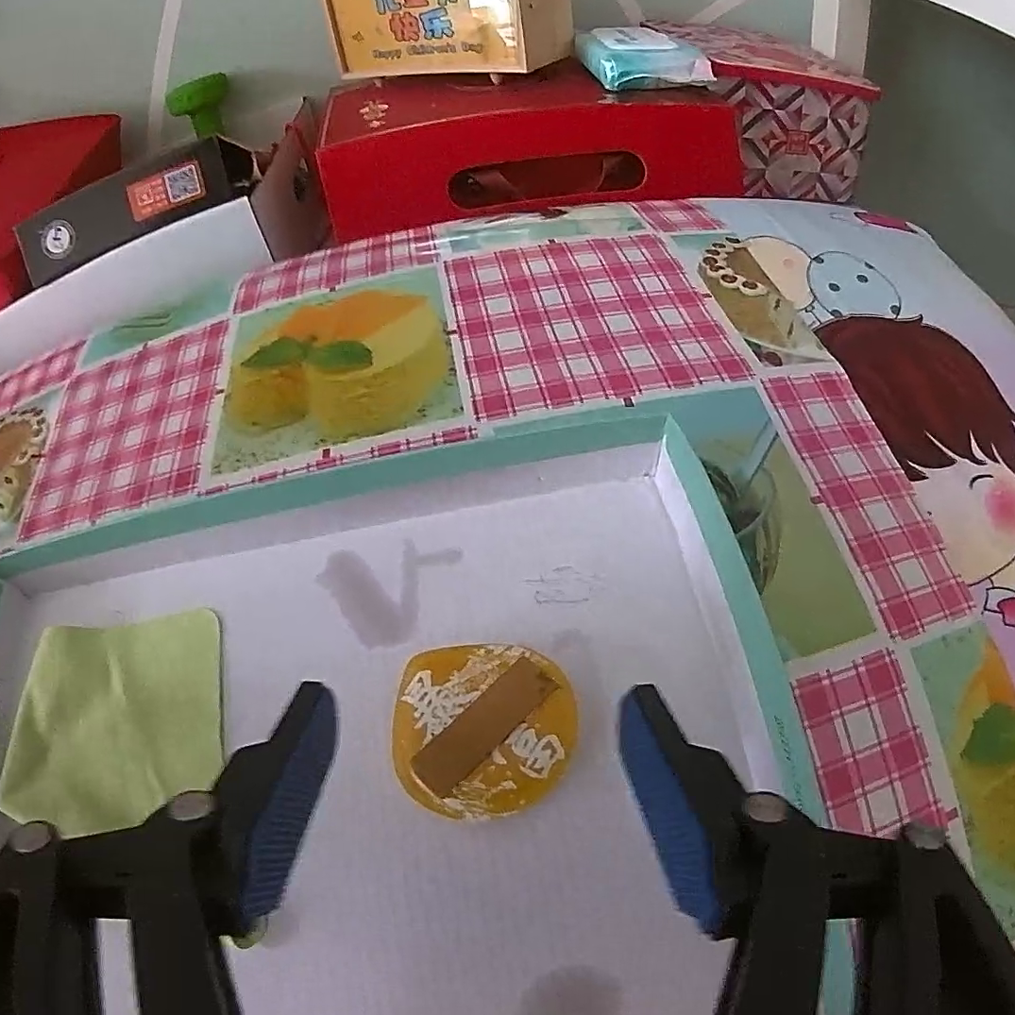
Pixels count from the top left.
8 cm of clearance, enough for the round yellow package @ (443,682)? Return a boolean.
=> true
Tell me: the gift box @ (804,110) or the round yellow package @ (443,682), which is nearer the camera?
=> the round yellow package
